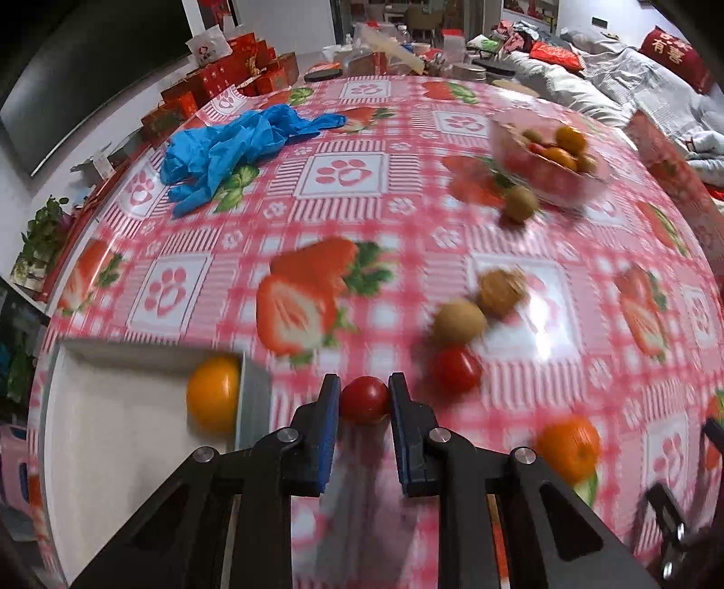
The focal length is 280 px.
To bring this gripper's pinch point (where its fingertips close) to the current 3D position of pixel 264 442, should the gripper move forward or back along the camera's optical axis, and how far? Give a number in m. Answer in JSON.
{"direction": "back", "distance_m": 0.057}

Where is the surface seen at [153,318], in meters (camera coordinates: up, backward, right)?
(-0.007, -0.168, -0.160)

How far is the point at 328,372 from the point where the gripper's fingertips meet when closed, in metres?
0.02

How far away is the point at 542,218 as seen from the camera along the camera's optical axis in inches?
7.16

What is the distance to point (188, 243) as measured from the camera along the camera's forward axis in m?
0.20

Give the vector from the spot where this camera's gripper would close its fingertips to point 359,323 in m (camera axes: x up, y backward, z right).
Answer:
(0.027, -0.022, -0.002)

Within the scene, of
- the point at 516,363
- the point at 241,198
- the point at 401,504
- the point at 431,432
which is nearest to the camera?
the point at 431,432

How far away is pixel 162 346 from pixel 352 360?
102mm

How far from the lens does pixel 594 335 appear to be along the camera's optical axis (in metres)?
0.13

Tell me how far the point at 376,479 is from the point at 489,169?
25.4 centimetres

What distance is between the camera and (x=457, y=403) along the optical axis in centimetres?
12.8

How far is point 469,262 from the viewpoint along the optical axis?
0.17 metres

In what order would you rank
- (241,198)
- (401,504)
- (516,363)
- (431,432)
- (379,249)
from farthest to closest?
(241,198) → (379,249) → (516,363) → (401,504) → (431,432)

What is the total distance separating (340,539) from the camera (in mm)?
100

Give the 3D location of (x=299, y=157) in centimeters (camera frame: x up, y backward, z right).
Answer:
(15.1, -24.2, -6.4)

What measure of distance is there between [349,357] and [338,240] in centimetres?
8.1

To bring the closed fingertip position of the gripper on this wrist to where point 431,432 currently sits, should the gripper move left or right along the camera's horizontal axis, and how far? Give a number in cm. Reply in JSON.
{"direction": "right", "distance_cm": 2.1}

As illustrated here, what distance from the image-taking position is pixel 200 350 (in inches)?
4.48

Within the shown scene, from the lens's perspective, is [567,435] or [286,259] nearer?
[567,435]

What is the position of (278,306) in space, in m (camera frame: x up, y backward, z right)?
(0.002, -0.163, -0.052)

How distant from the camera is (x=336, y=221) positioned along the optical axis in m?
0.19

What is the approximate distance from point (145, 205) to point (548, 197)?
1.336 ft

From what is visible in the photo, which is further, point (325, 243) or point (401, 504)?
point (325, 243)

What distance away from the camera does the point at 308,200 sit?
20.5cm

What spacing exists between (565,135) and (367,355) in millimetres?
263

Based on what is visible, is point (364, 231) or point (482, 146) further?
point (482, 146)

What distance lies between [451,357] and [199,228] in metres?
0.22
